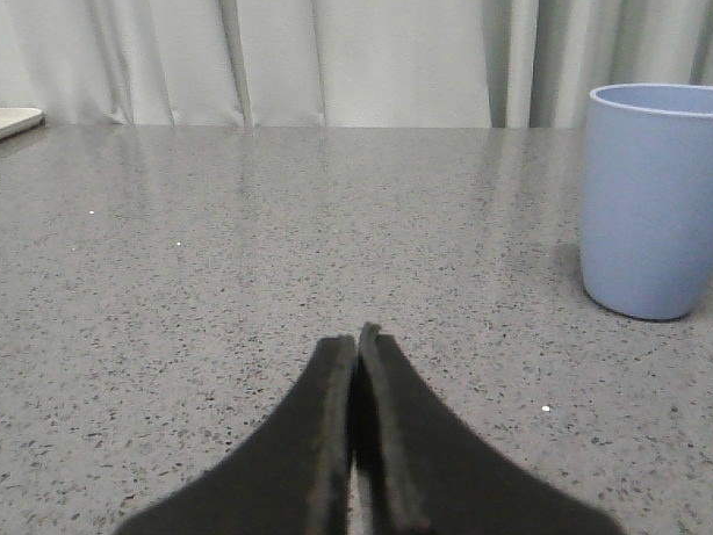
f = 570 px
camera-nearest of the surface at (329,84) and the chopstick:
not in frame
